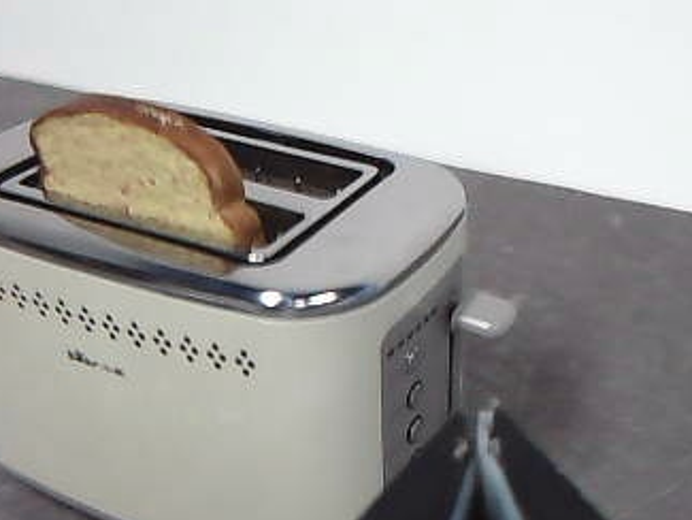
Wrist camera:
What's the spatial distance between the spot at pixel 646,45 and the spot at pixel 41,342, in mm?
530 millimeters
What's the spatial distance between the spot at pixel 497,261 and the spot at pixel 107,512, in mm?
359 millimeters
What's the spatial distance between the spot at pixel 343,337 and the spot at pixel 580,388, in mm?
268 millimeters
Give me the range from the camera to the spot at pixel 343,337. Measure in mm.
393 millimeters
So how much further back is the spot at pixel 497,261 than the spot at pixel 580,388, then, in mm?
139 millimeters
